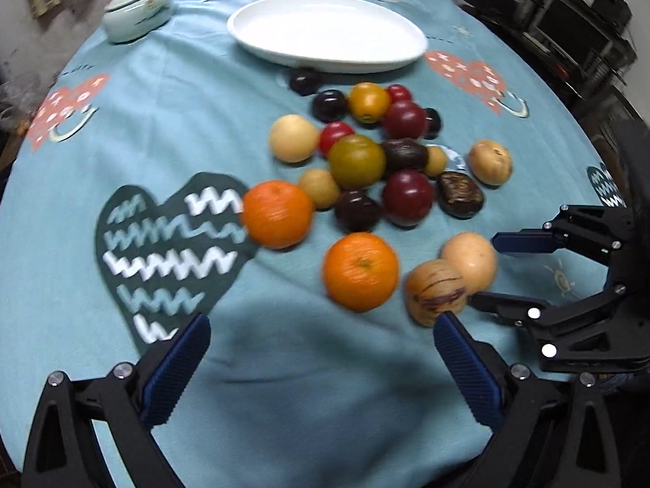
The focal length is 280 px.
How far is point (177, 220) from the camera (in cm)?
17.3
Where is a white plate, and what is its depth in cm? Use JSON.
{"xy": [322, 32], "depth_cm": 30.5}
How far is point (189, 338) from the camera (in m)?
0.09
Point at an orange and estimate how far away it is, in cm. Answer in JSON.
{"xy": [359, 264], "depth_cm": 14.6}
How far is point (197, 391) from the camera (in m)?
0.14
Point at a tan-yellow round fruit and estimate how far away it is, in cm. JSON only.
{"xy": [294, 135], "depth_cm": 18.9}
